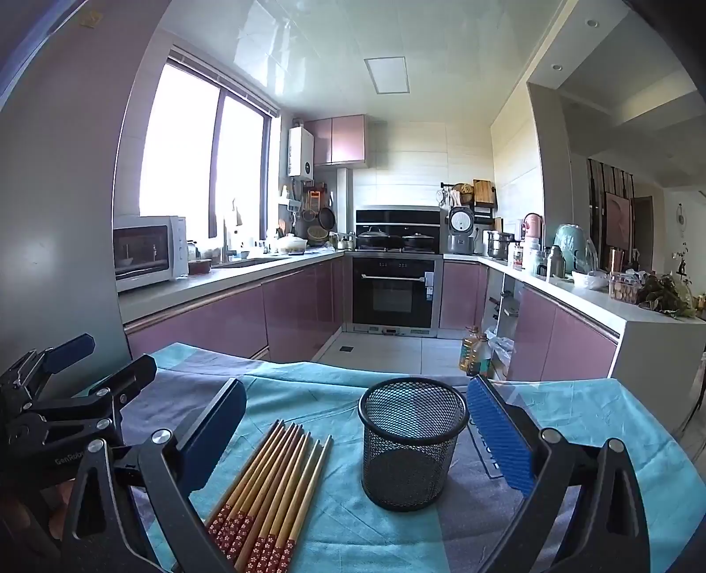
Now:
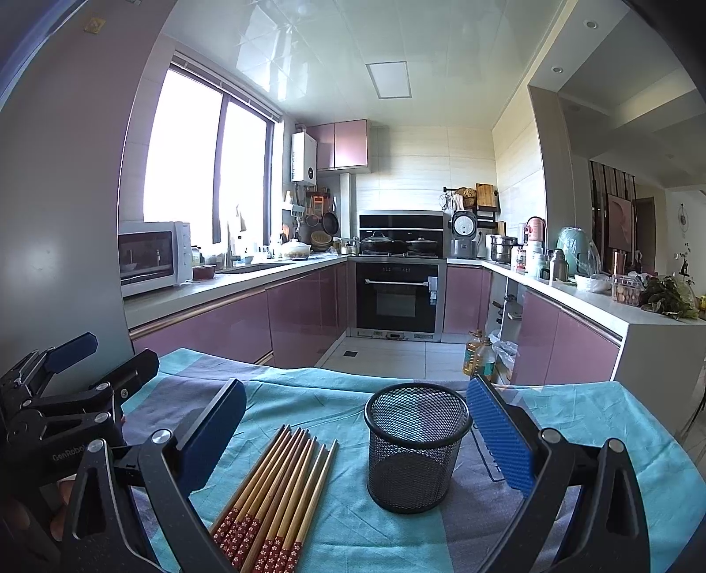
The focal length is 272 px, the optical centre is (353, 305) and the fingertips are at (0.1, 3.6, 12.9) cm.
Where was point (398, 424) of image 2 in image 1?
[393, 419]
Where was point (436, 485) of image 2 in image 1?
[431, 482]
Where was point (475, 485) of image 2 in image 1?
[472, 482]
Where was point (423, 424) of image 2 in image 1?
[419, 419]
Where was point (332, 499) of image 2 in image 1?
[326, 496]
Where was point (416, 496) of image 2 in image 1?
[412, 493]
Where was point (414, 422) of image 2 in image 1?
[410, 418]
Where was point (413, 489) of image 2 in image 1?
[408, 487]
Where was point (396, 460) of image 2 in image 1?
[390, 457]
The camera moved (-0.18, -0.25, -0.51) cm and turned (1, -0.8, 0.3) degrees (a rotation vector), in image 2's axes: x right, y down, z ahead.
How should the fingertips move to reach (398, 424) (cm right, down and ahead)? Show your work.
In image 1: (393, 419)
Lens distortion: small
Without the rotation = (393, 419) rotated by (-1, 0.8, -0.3) degrees = (398, 425)
Disparity in y = 425 − 424 = 1 px, too small to triangulate
Depth ≈ 22.8 cm
Right of the camera ≈ 4.1 cm
Down from the camera ≈ 10.8 cm
Offset = (right, down, depth) − fingertips = (4.1, 10.8, 22.8) − (0.1, 3.6, 12.9) = (4.0, 7.2, 9.9) cm
Between the fingers? no
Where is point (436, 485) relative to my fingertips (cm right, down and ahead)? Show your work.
In image 1: (431, 482)
Lens distortion: too large to triangulate
Depth ≈ 18.5 cm
Right of the camera ≈ 7.0 cm
Down from the camera ≈ 15.2 cm
Offset = (right, down, depth) − fingertips = (7.0, 15.2, 18.5) − (0.1, 3.6, 12.9) = (6.9, 11.6, 5.6) cm
Between the fingers? no
